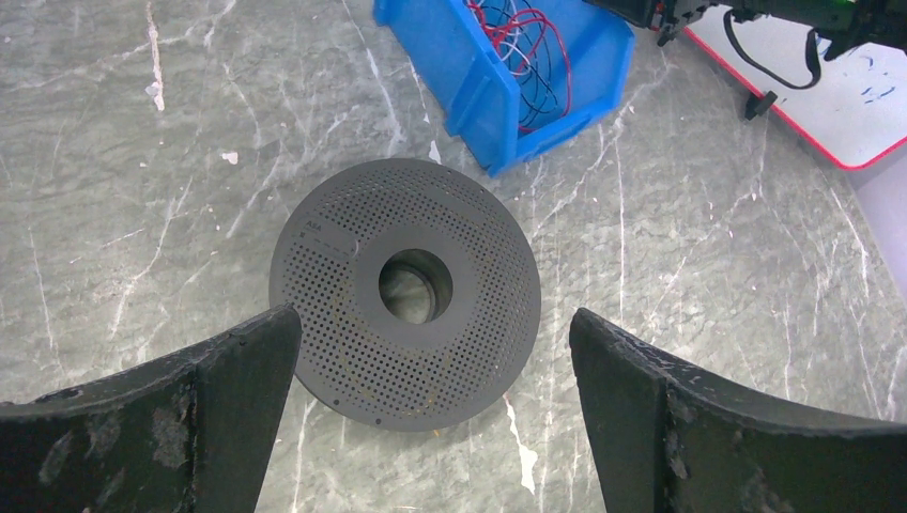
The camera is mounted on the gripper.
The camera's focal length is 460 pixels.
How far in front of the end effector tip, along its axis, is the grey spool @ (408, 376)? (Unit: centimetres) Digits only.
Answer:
5.5
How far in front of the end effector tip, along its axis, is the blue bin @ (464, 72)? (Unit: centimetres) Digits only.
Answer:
28.6
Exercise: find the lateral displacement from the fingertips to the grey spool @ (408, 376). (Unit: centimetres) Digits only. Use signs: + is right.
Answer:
-2.5
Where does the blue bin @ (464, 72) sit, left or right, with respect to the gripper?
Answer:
right
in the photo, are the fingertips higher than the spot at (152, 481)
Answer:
yes
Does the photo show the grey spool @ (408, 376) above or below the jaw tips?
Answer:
below
